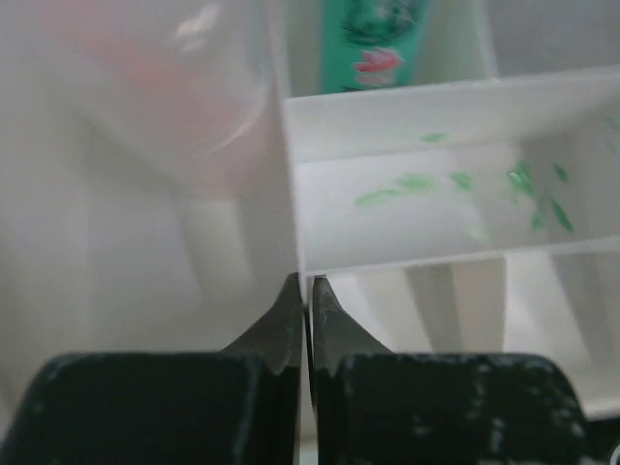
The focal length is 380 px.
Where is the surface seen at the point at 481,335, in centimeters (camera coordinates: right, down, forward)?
(11.4, 6.8, 25.5)

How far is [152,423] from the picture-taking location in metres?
0.031

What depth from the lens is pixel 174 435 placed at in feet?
0.099

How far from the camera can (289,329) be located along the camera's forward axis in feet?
0.299

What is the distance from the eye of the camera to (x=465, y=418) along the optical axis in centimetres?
3.1

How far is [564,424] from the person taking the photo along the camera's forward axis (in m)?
0.030

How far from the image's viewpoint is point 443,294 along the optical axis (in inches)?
10.20

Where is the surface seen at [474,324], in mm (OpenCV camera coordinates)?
(109, 60, 256)

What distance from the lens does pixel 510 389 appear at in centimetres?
3.2

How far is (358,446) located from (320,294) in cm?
8.9

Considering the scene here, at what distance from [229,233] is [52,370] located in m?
0.251

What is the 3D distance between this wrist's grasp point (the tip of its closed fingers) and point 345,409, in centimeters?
11.6

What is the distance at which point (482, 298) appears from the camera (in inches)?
10.13

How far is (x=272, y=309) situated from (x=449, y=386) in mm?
76

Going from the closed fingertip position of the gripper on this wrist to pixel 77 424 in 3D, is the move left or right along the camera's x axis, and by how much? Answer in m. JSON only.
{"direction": "left", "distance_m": 0.018}

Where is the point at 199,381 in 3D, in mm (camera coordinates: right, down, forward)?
(-10, 13, 33)

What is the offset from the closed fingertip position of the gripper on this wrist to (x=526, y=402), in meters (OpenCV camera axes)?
(0.020, -0.004, -0.118)

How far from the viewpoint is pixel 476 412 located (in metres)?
0.031

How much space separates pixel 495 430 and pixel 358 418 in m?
0.011
